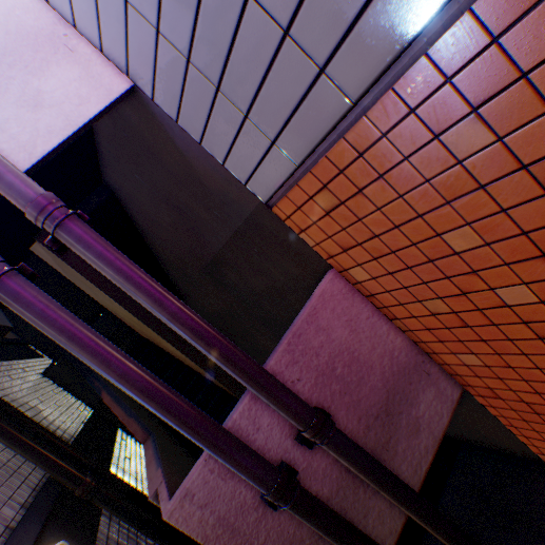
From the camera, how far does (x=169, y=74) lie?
9.08ft

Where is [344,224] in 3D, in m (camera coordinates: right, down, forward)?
(0.60, -0.40, 2.91)

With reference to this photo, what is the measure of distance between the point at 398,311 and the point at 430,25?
2.42m

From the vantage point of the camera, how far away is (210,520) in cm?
256

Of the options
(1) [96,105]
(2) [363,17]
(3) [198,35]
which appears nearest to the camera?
(2) [363,17]

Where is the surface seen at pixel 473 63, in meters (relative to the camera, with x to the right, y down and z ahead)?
(0.88, -0.91, 1.60)

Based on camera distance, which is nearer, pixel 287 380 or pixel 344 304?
pixel 287 380

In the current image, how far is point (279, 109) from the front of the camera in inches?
94.4

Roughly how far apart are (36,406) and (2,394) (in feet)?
2.32

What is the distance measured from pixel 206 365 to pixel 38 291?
142 inches

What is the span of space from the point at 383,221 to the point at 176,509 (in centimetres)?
275

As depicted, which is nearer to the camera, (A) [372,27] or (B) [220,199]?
(A) [372,27]

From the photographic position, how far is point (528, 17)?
140 cm

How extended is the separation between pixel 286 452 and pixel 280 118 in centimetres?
272

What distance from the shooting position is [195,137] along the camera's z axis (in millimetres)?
3198

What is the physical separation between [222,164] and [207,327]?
1.64 m

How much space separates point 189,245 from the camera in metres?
5.50

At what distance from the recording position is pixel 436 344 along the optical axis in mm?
3483

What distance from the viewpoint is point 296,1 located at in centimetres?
183

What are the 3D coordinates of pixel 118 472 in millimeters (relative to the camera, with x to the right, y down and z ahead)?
(-2659, 3461, 5455)

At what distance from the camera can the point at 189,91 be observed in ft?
9.12

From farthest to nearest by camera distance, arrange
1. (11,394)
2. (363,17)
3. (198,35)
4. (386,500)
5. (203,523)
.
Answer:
(11,394)
(386,500)
(203,523)
(198,35)
(363,17)

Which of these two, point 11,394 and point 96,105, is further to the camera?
point 11,394
